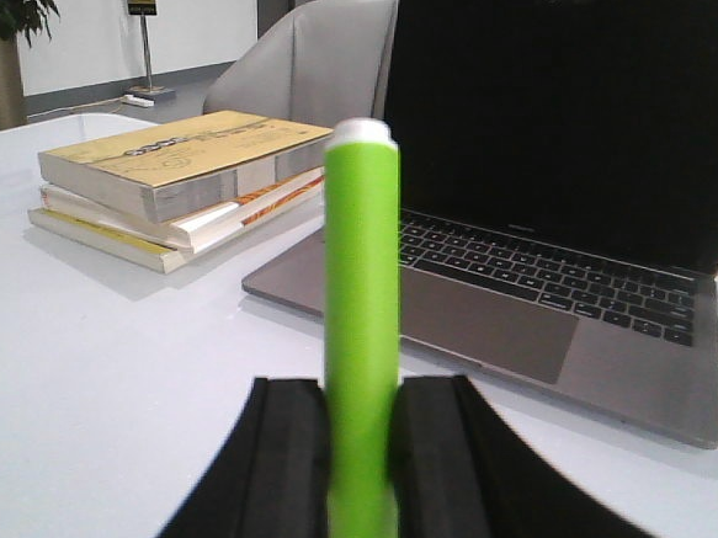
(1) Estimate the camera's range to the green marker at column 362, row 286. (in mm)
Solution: It's 109 mm away.
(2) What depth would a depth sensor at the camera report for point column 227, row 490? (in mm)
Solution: Close to 81 mm.
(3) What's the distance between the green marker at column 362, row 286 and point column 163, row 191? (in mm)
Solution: Looks like 354 mm.
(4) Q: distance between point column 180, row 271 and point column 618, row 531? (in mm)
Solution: Just about 423 mm.
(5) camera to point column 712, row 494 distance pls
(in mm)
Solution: 298 mm from the camera.
